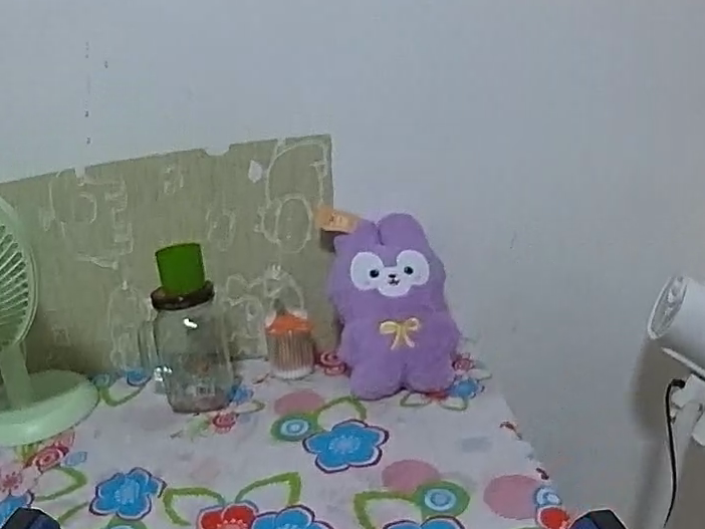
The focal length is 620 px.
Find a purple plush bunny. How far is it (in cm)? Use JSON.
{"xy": [396, 311], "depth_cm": 68.7}
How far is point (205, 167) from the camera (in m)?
0.744
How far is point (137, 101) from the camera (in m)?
0.708
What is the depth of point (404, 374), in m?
0.687
